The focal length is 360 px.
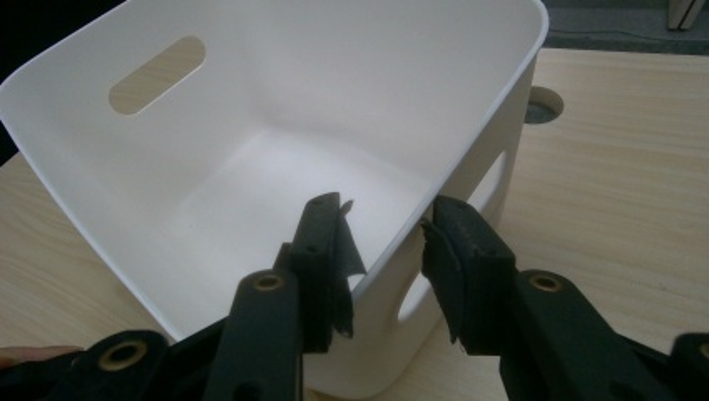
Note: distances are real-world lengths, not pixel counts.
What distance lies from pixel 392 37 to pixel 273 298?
0.672 feet

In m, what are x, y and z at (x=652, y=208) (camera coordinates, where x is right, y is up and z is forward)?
(0.197, -0.005, 0.237)

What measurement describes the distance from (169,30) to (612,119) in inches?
13.45

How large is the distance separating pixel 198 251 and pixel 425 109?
196mm

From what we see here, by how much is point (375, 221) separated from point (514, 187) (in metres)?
0.106

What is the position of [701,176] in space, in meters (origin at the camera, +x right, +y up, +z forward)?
(0.233, 0.016, 0.243)

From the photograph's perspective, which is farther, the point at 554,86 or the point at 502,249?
the point at 554,86

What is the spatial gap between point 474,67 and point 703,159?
0.186m

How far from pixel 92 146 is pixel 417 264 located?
24.5 centimetres

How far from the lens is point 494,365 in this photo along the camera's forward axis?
0.204m

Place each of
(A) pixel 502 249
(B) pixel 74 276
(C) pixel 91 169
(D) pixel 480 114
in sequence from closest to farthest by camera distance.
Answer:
(A) pixel 502 249
(D) pixel 480 114
(C) pixel 91 169
(B) pixel 74 276

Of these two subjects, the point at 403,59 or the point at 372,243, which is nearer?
the point at 403,59

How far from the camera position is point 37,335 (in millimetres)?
280

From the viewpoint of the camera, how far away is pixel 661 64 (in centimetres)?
30.4

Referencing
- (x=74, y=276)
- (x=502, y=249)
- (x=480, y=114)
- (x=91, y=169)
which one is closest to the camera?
(x=502, y=249)

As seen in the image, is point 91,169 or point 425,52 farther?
point 91,169

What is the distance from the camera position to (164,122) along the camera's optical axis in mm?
277

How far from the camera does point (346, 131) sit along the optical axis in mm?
301

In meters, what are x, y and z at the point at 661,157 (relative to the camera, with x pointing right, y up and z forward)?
(0.219, 0.030, 0.257)

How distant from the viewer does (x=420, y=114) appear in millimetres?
248

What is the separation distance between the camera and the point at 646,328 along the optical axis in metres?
0.200

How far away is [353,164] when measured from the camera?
295 mm

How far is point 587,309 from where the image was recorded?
0.060 metres
